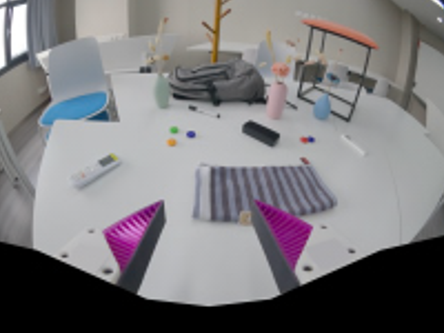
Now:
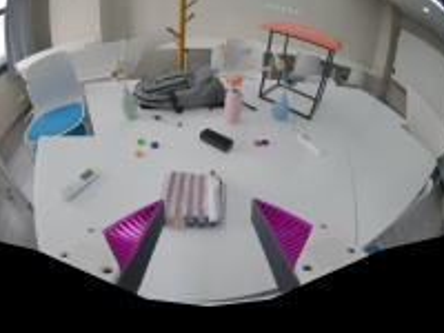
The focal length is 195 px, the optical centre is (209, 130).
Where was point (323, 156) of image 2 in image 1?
[366, 157]
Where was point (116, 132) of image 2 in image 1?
[145, 119]
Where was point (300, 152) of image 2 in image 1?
[345, 151]
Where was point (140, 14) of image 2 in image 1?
[170, 14]
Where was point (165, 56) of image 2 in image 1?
[194, 57]
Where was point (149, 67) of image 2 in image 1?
[177, 69]
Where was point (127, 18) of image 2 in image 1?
[156, 18]
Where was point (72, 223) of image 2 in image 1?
[80, 215]
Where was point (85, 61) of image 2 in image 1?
[112, 53]
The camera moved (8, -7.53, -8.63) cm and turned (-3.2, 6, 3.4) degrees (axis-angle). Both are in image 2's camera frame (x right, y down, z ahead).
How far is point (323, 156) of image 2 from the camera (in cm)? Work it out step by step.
Same point in image 1: (366, 157)
Lens distortion: too large to triangulate
Depth ~ 73.7 cm
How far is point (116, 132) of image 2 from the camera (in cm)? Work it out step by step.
Same point in image 1: (145, 119)
Lens distortion: too large to triangulate
Depth ~ 78.7 cm
